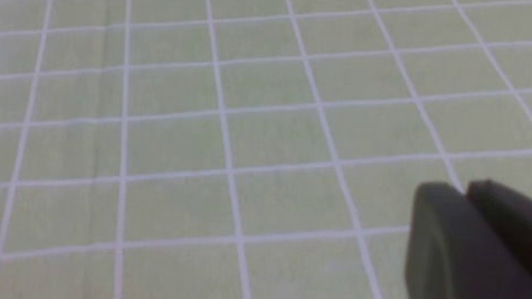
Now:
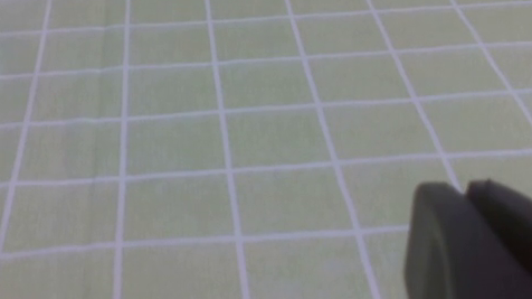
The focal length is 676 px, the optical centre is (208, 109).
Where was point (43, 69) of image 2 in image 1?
[43, 69]
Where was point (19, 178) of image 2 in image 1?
[19, 178]
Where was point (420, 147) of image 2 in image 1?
[422, 147]
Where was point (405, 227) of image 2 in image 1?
[406, 228]
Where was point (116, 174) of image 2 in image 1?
[117, 174]
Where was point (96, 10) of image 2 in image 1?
[97, 10]
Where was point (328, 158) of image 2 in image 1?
[329, 158]
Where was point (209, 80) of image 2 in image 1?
[210, 79]
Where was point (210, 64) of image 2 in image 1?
[211, 64]
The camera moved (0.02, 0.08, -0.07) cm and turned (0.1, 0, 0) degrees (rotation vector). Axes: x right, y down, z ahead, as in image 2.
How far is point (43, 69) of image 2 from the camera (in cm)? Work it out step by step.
Match in image 1: (43, 69)
Lens distortion: small
Corrected for the turn = (43, 69) rotated by (-0.1, 0, 0) degrees = (43, 70)
Parallax in y = 70 - 69 = 1 px, too small to triangulate
Estimated depth ≈ 38.7 cm
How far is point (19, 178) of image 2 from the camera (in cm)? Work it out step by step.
Match in image 1: (19, 178)
Lens distortion: small
Corrected for the turn = (19, 178) rotated by (-0.1, 0, 0) degrees = (19, 179)
Parallax in y = 179 - 178 = 1 px, too small to triangulate
Estimated depth ≈ 32.4 cm
